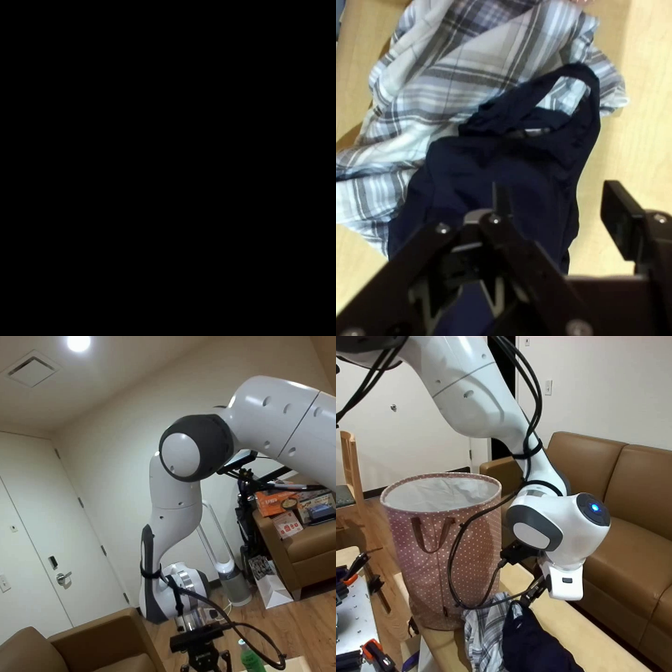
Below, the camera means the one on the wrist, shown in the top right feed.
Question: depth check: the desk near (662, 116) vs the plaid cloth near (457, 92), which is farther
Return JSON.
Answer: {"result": "desk"}

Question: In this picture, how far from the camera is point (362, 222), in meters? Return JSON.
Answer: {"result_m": 0.390}

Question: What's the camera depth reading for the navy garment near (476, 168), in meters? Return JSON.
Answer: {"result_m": 0.302}

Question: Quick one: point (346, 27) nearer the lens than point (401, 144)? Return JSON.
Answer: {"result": false}

